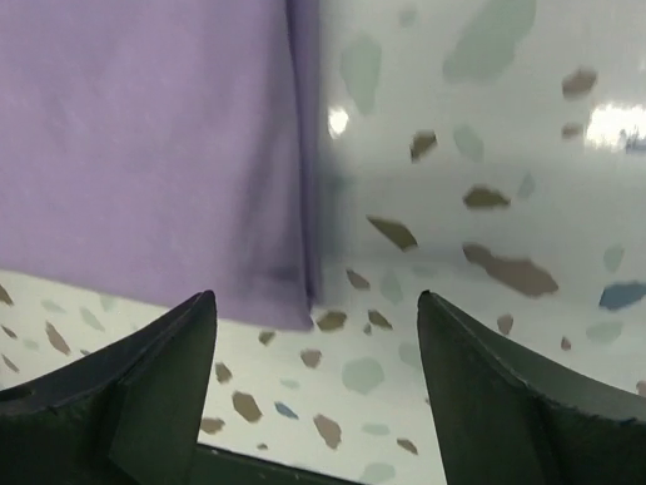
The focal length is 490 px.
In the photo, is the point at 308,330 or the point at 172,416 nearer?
the point at 172,416

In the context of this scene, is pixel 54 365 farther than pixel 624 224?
Yes

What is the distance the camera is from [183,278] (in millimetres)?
205

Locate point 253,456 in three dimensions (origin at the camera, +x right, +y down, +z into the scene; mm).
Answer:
(-35, 109, 249)

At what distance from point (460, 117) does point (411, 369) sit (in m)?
0.10

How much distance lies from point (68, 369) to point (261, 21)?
110mm

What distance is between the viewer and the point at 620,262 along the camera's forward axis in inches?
5.69

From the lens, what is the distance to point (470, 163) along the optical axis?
14.6 centimetres

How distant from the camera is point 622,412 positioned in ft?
0.20

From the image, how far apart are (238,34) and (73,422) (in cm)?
12.4

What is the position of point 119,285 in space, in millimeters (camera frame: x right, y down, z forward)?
(-92, 19, 221)

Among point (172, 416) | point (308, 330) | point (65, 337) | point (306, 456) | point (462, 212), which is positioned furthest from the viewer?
point (65, 337)

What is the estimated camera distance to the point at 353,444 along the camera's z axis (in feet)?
0.72

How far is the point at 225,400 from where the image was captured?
23.5 centimetres

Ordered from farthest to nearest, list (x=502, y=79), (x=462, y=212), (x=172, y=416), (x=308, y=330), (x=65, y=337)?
(x=65, y=337) → (x=308, y=330) → (x=462, y=212) → (x=502, y=79) → (x=172, y=416)

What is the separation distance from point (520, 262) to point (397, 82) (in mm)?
68

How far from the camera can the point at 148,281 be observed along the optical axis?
213 millimetres

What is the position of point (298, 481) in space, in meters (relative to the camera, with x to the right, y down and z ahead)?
(-0.012, 0.119, 0.244)

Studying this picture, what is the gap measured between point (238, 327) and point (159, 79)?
103 mm

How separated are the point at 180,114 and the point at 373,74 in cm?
7.0

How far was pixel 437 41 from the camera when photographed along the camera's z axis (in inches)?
5.25

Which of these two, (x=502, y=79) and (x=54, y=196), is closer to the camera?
(x=502, y=79)

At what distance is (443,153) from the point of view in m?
0.15
